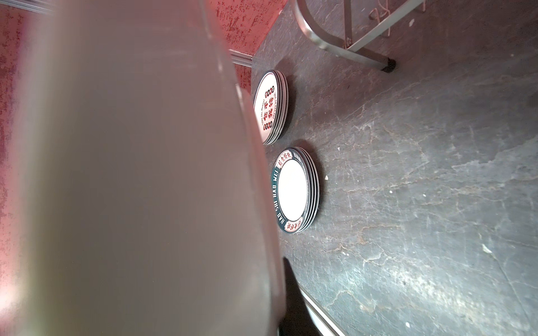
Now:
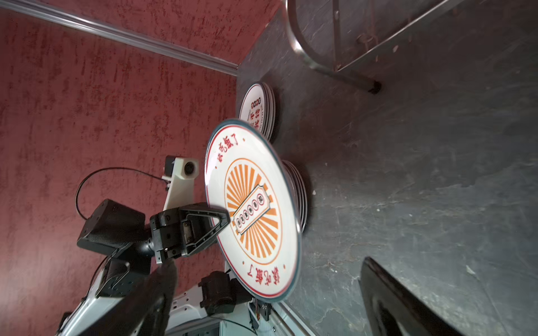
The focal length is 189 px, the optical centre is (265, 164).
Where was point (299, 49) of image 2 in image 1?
[307, 29]
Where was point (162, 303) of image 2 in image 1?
on the gripper
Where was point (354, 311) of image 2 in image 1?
[365, 293]
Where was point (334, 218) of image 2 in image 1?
[346, 202]
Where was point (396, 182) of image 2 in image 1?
[410, 162]
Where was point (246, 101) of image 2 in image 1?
[260, 91]
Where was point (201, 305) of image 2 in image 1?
moved
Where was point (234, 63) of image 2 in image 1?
[248, 54]
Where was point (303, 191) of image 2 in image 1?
[315, 176]
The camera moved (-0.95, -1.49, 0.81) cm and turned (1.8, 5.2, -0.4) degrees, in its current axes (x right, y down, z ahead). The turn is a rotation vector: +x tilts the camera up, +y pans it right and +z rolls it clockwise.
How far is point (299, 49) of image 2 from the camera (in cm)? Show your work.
Match in image 1: (307, 29)
Lens distortion: small, but non-square pixels can throw off triangulation
Estimated depth ≈ 20.7 cm
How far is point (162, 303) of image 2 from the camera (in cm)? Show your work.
Match in image 1: it moves with the camera, so can't triangulate
Estimated depth ≈ 8.5 cm
